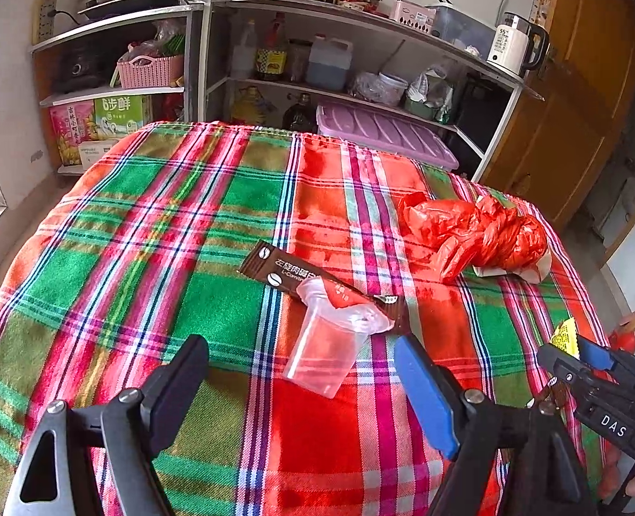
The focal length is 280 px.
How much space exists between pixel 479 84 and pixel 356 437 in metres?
1.39

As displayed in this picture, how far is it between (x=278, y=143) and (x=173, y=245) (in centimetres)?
15.7

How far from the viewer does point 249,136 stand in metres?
0.26

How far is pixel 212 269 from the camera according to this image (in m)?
0.15

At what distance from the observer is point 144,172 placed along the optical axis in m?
0.20

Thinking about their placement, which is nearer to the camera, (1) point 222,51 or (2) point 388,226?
(2) point 388,226

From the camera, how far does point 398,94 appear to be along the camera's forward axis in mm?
954

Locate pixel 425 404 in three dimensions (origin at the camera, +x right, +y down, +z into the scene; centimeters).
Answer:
(3.7, 4.9, 8.2)

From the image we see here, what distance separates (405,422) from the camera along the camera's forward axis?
115 mm

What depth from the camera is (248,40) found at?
0.77 meters

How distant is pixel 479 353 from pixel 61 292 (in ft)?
0.84

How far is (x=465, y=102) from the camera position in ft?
3.28

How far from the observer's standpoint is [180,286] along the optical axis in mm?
140

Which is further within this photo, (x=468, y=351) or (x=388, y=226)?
(x=388, y=226)

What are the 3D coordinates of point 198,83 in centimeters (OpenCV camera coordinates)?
(-34.6, -52.5, 67.3)

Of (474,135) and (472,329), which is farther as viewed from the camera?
(474,135)

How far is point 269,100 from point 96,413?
1.20 m

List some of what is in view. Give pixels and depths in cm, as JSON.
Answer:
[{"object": "brown sachet", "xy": [286, 273], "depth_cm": 15.4}]
